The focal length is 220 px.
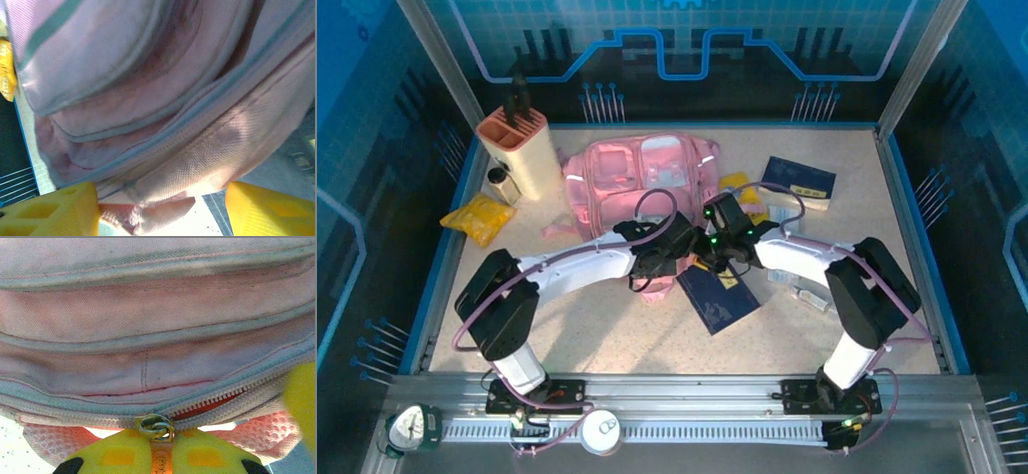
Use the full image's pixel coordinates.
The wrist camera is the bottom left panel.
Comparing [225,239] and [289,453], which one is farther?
[289,453]

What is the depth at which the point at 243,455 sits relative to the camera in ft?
0.21

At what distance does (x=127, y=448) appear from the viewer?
0.07 meters

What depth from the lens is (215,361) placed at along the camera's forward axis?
0.318ft

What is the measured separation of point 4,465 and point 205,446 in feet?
0.57

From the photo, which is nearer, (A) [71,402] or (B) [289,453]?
(A) [71,402]

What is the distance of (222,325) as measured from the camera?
0.10 meters

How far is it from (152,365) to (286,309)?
0.230 feet

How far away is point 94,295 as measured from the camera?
9.0cm

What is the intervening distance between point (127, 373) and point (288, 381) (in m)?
0.06

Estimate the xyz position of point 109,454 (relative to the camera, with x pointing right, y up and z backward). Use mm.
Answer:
(-15, -31, -68)

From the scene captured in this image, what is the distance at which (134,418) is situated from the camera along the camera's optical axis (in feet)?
0.26

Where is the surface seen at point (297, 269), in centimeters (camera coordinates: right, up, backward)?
(6.7, 4.2, -10.2)

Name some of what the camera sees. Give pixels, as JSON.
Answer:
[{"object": "zip", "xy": [230, 393]}]

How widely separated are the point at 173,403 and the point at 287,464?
0.13 m

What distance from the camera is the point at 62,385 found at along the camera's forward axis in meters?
0.10

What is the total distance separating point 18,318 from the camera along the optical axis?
0.306 feet
